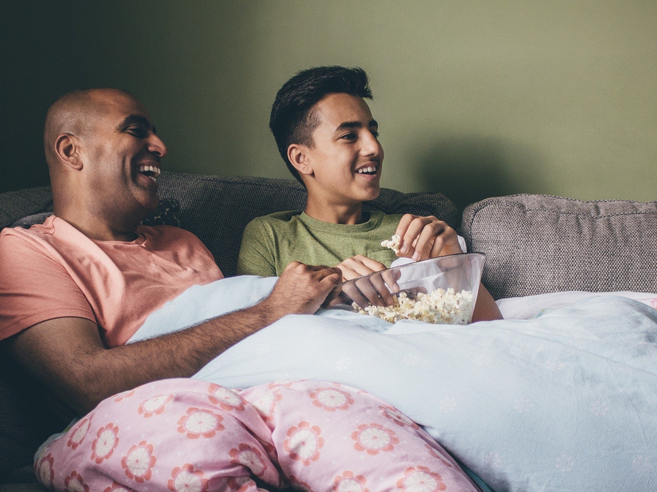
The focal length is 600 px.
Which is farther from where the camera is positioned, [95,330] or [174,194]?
[174,194]

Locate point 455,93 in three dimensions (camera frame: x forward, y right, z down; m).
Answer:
(1.95, 0.41, -0.49)

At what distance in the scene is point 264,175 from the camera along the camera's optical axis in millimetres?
2007

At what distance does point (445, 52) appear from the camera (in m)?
1.95

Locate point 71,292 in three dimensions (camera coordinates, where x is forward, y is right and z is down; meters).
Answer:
(1.10, -0.46, 0.09)

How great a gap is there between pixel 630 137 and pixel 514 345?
4.58ft

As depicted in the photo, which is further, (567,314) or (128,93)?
(128,93)

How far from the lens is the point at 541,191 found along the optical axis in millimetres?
1932

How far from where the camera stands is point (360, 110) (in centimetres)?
167

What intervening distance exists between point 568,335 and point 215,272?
2.86 feet

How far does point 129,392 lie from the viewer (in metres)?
0.76

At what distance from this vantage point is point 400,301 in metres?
1.01

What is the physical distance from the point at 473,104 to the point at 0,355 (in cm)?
151

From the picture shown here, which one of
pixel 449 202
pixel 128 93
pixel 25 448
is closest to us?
pixel 25 448

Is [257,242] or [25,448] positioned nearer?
[25,448]

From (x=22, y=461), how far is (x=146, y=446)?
1.38 feet

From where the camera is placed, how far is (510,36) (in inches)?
75.5

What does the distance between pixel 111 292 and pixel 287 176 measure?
93 cm

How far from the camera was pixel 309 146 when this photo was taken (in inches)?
66.7

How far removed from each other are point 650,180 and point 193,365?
1.56 metres

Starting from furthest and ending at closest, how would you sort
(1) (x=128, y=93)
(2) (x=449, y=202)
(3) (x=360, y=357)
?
(2) (x=449, y=202) > (1) (x=128, y=93) > (3) (x=360, y=357)

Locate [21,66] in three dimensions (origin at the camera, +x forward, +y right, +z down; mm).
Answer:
(1978, -969, -565)

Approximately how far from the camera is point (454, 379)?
0.73 m
